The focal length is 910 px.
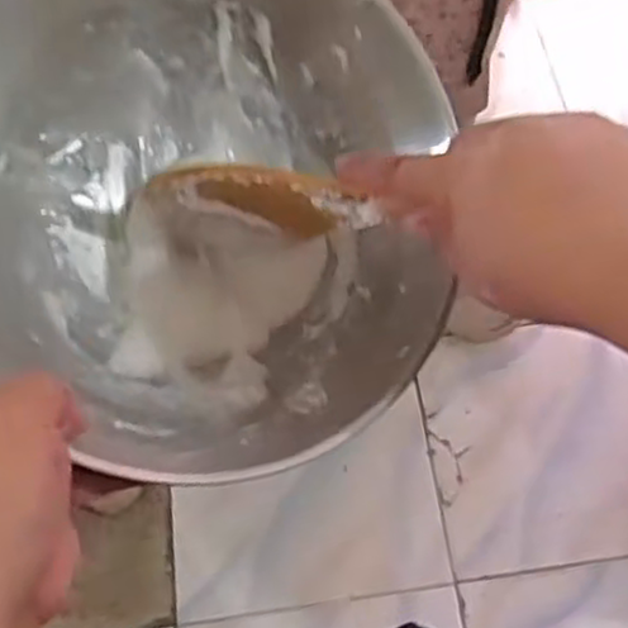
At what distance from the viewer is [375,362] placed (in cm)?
42.9

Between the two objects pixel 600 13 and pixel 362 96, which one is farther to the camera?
pixel 600 13

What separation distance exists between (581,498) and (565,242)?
1098mm

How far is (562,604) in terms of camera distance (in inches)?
49.79

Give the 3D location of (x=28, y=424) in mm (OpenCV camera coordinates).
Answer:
(-95, 37, 313)

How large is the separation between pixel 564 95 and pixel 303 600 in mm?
1093

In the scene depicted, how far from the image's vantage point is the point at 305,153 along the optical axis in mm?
475

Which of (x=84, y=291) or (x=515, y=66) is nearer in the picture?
(x=84, y=291)

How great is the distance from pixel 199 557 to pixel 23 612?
1.036 m

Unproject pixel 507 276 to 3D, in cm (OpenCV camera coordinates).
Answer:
(7.2, -1.4, 33.2)

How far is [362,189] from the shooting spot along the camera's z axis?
39.3 cm

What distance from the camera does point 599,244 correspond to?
0.309 m

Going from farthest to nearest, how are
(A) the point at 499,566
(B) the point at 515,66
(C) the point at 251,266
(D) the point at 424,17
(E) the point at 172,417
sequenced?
(B) the point at 515,66, (A) the point at 499,566, (D) the point at 424,17, (C) the point at 251,266, (E) the point at 172,417

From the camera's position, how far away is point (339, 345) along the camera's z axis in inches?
17.42

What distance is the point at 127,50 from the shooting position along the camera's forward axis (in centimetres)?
44.3

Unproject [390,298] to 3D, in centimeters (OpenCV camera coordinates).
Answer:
(3.8, -0.8, 44.5)

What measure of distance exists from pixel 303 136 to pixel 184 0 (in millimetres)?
89

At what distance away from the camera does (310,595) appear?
129.0 centimetres

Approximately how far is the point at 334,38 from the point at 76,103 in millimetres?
129

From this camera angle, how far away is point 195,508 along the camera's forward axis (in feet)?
4.402

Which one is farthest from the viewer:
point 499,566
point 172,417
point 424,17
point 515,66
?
point 515,66

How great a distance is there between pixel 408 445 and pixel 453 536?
14.9cm

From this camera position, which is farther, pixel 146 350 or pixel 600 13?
pixel 600 13
